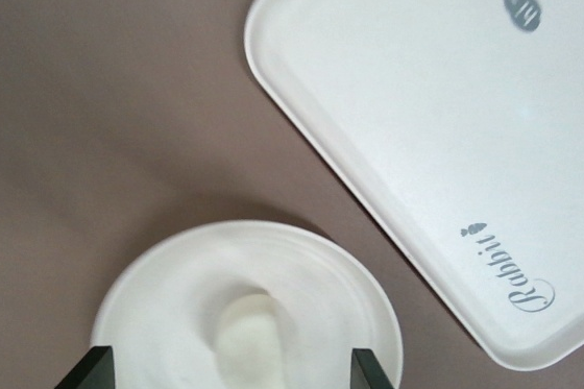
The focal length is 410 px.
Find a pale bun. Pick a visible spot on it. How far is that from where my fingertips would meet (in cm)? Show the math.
Where the fingertips would meet: at (232, 372), depth ≈ 16.4 cm
Pale bun: at (254, 344), depth ≈ 22.6 cm
Ahead = object depth − fingertip depth = 22.6 − 16.4 = 6.2 cm
Right of the fingertips ≈ 0.9 cm
Down from the fingertips ≈ 0.8 cm
Total distance = √(ahead² + right² + down²) = √(6.2² + 0.9² + 0.8²) = 6.3 cm
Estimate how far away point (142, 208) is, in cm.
25.5
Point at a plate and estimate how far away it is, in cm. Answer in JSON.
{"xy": [154, 314], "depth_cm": 25.8}
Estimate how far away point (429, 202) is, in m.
0.253
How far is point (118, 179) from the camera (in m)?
0.251
